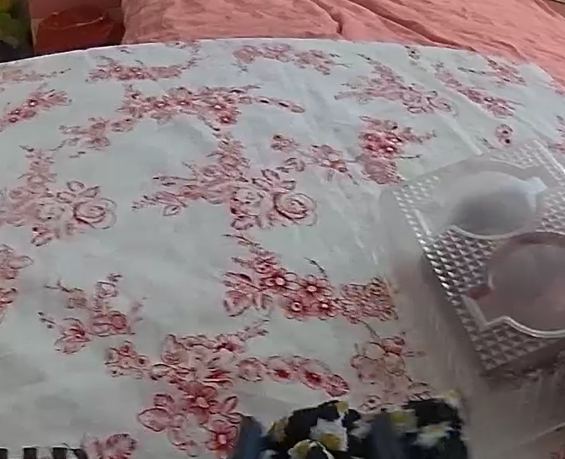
Which is the more distant of the spot at (522, 215) and the spot at (530, 110)? Answer in JSON. Answer: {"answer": "spot at (530, 110)"}
Who's closer to the camera, the spot at (108, 5) or the spot at (414, 434)? Answer in JSON. Answer: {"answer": "spot at (414, 434)"}
what is distance between the spot at (120, 304) and the spot at (530, 110)
I need it in centimetres. Answer in JSON. Answer: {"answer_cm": 28.2}
Out of the spot at (123, 193) and the spot at (300, 403), which one is the farther away? Answer in JSON. Answer: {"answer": "spot at (123, 193)"}
camera to the spot at (120, 304) distance pls
I need it in centimetres. Answer in JSON. Answer: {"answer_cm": 16.4}
how far between the spot at (522, 215) and the spot at (108, 5)
I need it in centimetres. Answer in JSON. Answer: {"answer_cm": 193.1}
Find the distance between the spot at (300, 403) and the spot at (414, 434). I need it in centimetres. Answer in JSON. Answer: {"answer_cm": 4.6}
